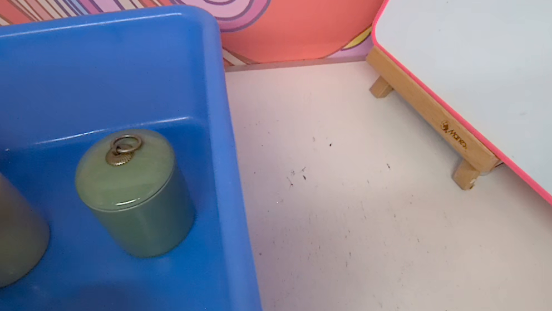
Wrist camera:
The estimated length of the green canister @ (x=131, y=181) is 11.0 cm.
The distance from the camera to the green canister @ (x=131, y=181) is 30.0 cm.
